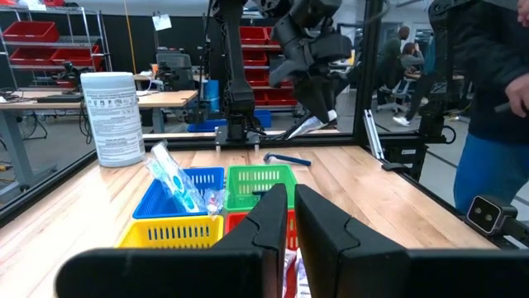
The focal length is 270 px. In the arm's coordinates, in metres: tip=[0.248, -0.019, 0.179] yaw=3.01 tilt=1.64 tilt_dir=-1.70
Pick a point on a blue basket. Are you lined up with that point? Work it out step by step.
Blue basket: at (157, 206)
Going straight down, the gripper lands: below the picture
Gap right in the picture ≈ -0.168 m
Gap up in the picture ≈ 0.251 m
Picture right, in the arm's axes = (cos(yaw), sin(yaw)) = (cos(3.01), sin(3.01)) = (-0.991, 0.131)
Picture up, in the arm's axes = (-sin(yaw), cos(yaw)) = (-0.131, -0.991)
Move = gap right * picture right + gap up * picture up = -0.168 * (-0.991, 0.131) + 0.251 * (-0.131, -0.991) = (0.134, -0.271) m
New position = tip + move = (0.248, -0.019) + (0.134, -0.271) = (0.382, -0.290) m
Distance to move = sqrt(0.134^2 + (-0.271)^2) = 0.302 m
Lined up (within 0.02 m)? 0.302 >= 0.02, so no
